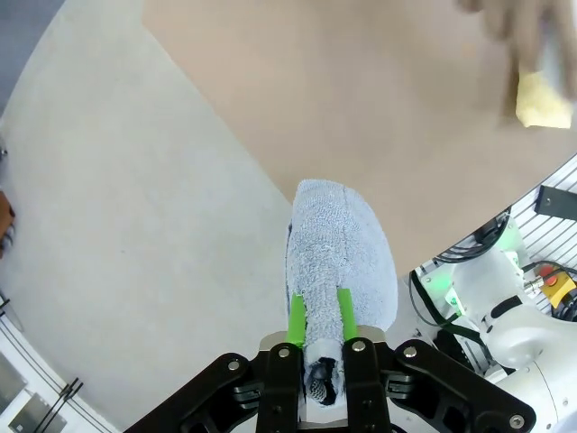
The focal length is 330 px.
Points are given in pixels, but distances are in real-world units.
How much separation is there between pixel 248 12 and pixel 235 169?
1.021m

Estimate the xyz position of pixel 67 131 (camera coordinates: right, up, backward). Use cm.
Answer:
(-119.4, 48.1, -145.3)

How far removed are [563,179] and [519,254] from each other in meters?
0.196

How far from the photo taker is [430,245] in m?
0.469

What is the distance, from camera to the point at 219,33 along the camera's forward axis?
0.401 m

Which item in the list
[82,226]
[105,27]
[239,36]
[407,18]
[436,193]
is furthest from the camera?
[82,226]

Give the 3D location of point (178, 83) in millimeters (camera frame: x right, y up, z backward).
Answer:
(-464, 588, -1277)

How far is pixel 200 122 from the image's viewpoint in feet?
4.369

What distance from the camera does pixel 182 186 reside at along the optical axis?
145.9 centimetres

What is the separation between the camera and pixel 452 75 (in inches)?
14.69

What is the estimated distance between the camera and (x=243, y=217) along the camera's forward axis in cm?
147.1

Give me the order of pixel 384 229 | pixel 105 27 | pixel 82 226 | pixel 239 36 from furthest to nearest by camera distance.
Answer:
pixel 82 226, pixel 105 27, pixel 384 229, pixel 239 36

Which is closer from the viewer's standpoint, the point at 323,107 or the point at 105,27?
the point at 323,107

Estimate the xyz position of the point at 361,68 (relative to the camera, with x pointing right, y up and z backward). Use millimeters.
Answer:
(100, 200, -392)

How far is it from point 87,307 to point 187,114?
1561 mm

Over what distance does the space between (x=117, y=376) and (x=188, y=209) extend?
173.6 centimetres

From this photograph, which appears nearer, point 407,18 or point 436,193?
point 407,18

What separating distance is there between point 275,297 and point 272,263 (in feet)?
0.650

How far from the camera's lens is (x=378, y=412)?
75 millimetres

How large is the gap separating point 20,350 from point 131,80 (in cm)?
288.1

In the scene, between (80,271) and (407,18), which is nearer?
(407,18)

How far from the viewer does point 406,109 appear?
0.403 m

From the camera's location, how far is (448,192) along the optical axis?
0.434 metres
